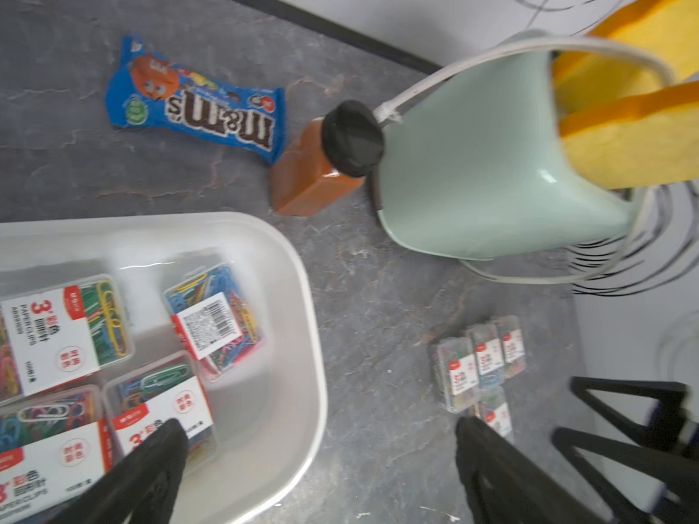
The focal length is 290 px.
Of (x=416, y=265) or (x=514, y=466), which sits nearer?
(x=514, y=466)

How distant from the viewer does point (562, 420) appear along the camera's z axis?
509 mm

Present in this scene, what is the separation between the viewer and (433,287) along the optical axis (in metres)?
0.372

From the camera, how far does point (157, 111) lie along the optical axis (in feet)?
0.650

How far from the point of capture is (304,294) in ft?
0.633

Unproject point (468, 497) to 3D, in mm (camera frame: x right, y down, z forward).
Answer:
(35, 66, 90)

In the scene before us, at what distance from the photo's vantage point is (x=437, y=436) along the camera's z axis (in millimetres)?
342

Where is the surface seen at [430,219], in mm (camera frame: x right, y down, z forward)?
(72, -36, 276)

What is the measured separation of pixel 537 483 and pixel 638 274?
2.267ft

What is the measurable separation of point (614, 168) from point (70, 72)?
388mm

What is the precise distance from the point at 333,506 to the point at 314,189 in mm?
256

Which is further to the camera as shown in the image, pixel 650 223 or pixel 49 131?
pixel 650 223

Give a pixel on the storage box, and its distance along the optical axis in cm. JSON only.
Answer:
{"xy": [303, 291], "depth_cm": 19.3}

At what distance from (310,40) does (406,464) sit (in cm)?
42.9

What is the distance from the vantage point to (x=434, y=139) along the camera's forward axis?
26.0 cm

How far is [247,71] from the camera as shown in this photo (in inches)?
10.22

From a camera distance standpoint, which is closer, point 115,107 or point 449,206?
point 115,107

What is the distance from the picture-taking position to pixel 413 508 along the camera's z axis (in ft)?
1.013
